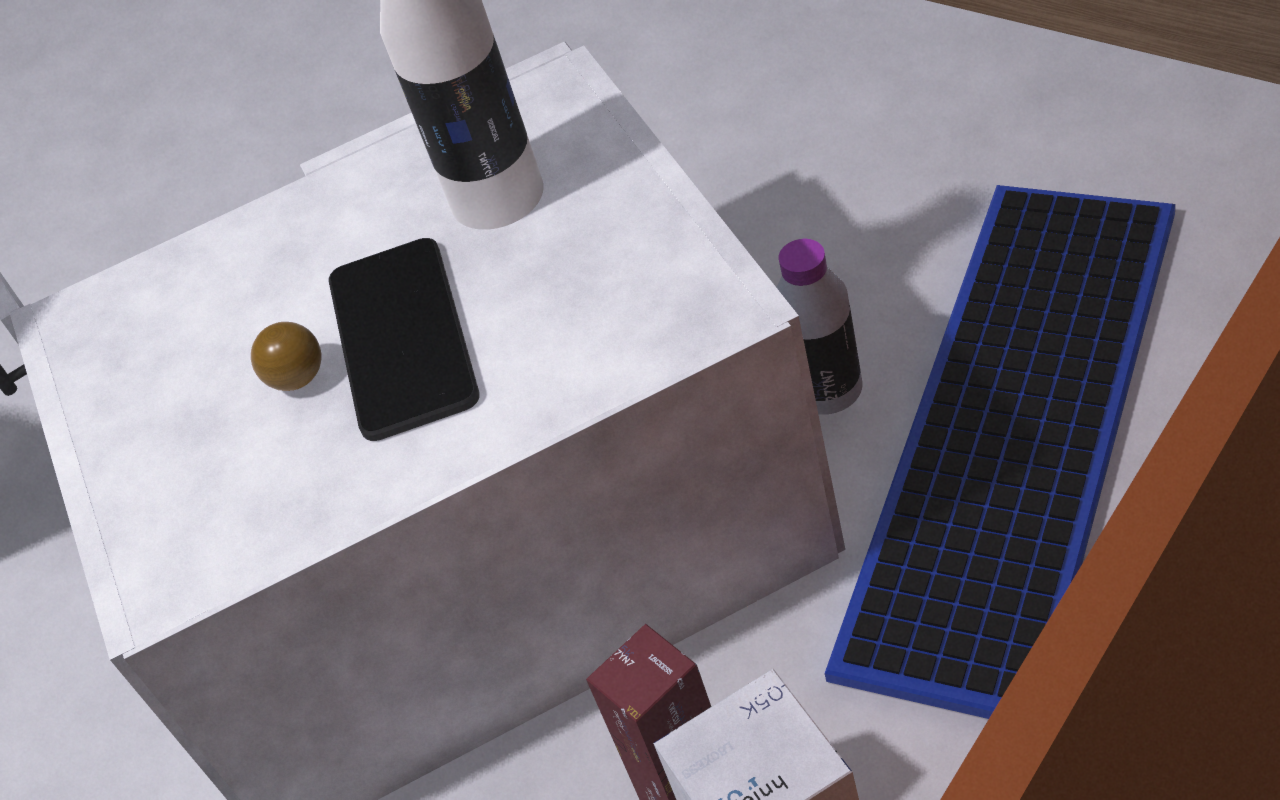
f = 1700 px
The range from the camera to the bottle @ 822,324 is 111.3 cm.
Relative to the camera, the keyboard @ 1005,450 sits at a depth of 110.9 cm.
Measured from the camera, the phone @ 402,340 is 97.8 cm away.
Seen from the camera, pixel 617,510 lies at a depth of 97.4 cm.
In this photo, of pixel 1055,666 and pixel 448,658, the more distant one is pixel 448,658.
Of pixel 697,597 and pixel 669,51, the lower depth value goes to pixel 697,597.
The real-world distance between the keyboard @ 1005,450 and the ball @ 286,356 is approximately 46.8 cm.
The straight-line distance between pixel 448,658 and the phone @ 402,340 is 18.9 cm.
